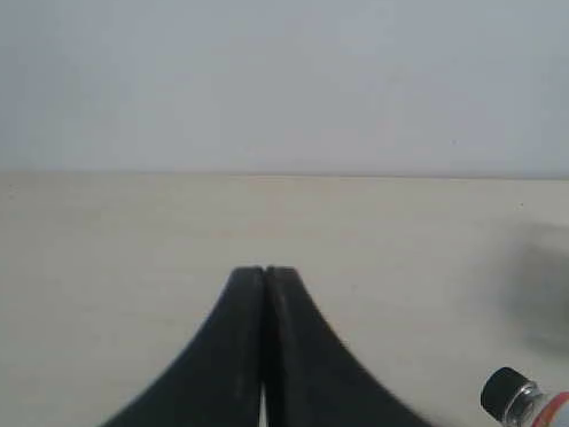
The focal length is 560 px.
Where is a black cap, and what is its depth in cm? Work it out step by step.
Position in the image: (501, 387)
Edge pixels: (487, 412), (514, 371)
Size in the image = √((514 − 487)² + (412 − 371)²) = 49 px
Real size ≈ 2.9 cm
Depth = focal length × real size / size in the image = 560 × 2.9 / 49 = 33.1 cm
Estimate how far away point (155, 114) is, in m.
0.67
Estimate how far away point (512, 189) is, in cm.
66.5
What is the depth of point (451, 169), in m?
0.69
